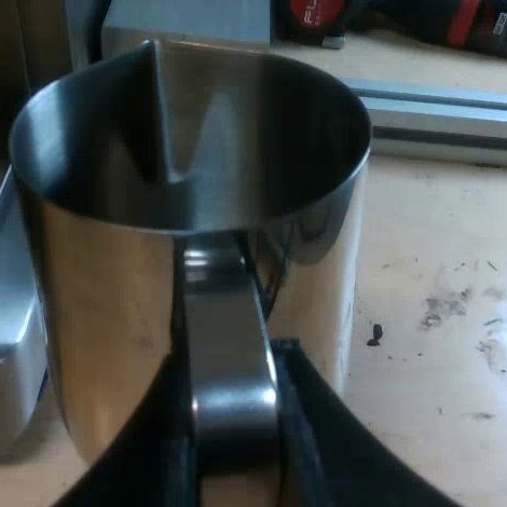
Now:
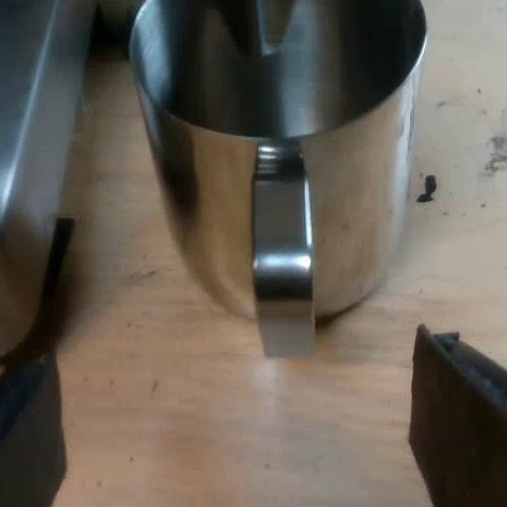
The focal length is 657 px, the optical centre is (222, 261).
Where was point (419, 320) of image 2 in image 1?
hidden
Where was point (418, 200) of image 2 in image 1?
[367, 343]
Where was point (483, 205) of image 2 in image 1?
[420, 354]
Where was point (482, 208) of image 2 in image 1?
[419, 356]
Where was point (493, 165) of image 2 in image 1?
[427, 321]
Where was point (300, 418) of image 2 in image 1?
out of view
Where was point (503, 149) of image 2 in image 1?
[435, 309]
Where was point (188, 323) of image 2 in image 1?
hidden
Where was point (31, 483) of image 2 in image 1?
on the gripper
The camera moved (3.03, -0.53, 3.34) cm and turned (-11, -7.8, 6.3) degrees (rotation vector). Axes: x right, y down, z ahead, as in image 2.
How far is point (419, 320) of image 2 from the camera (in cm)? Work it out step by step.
Match in image 1: hidden, so can't triangulate
Depth ≈ 21.9 cm
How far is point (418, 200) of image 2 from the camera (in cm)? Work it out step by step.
Match in image 1: (367, 343)
Lens distortion: small
Without the rotation = (367, 343) rotated by (11, 7.8, -6.3) degrees = (465, 195)
Shift in x = 465 - 418 = 47 px
Pixels from centre = 465 - 222 = 243 px
Depth = (focal length · move right - pixels from centre · move ahead) / shift = (657 · 3.03 - 243 · 3.34) / 47 = (1990.71 - 811.62) / 47 = 1179.09 / 47 = 25.1 cm
